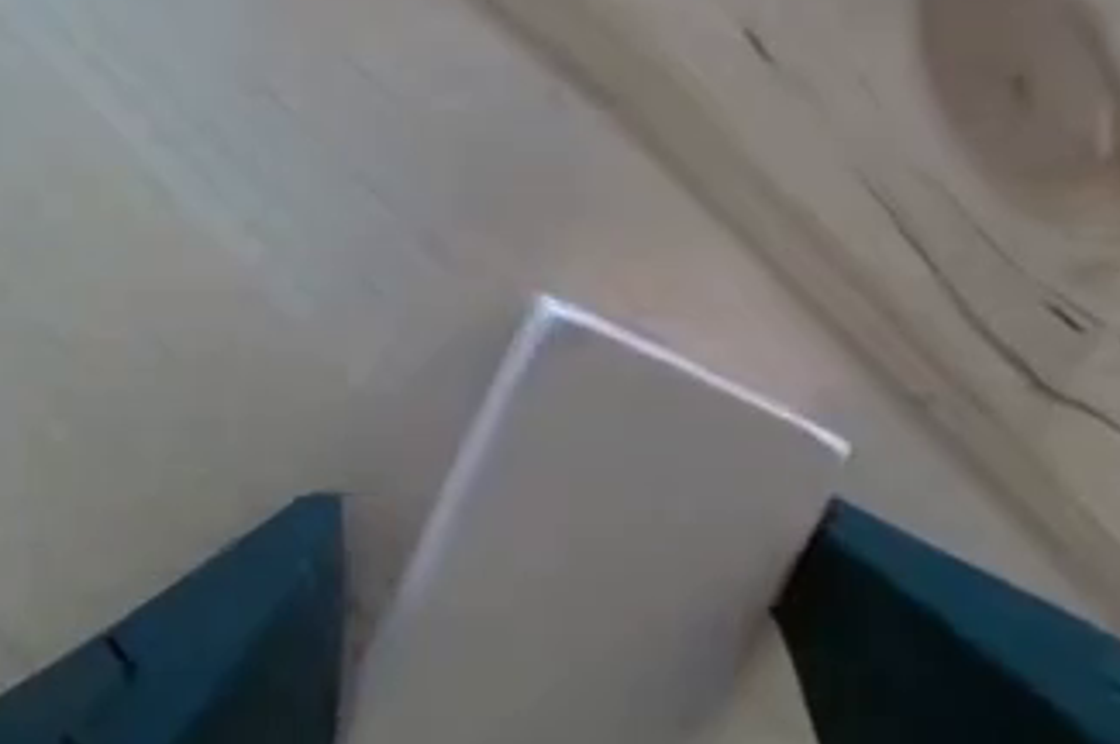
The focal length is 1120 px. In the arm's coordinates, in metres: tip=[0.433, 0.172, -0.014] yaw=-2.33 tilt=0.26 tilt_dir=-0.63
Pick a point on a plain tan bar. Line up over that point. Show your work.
Plain tan bar: pixel (570, 628)
Where the gripper would land: (586, 538)
Error right in the picture ≈ -0.002 m
Error up in the picture ≈ -0.002 m
Picture right, in the arm's axes = (cos(yaw), sin(yaw)) = (cos(-2.33), sin(-2.33)) = (-0.688, -0.725)
Picture up, in the arm's axes = (-sin(yaw), cos(yaw)) = (0.725, -0.688)
Move = error right * picture right + error up * picture up = -0.002 * (-0.688, -0.725) + (-0.002) * (0.725, -0.688) = (0.000, 0.003) m
Goal = tip + move = (0.433, 0.172) + (0.000, 0.003) = (0.433, 0.175) m
Length of the move = sqrt(0.000^2 + 0.003^2) = 0.003 m
Lined up to begin with (within 0.02 m)? 0.003 < 0.02, so yes
